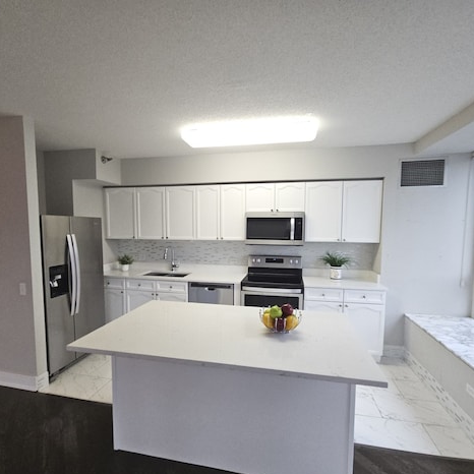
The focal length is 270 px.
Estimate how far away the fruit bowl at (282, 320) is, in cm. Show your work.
Opposite edges: (259, 319), (301, 319)
Real size: about 26.3 cm
Apparent size = 301 - 259 = 42 px
Distance from the camera = focal length * real size / apparent size = 270 * 26.3 / 42 = 169.1 cm
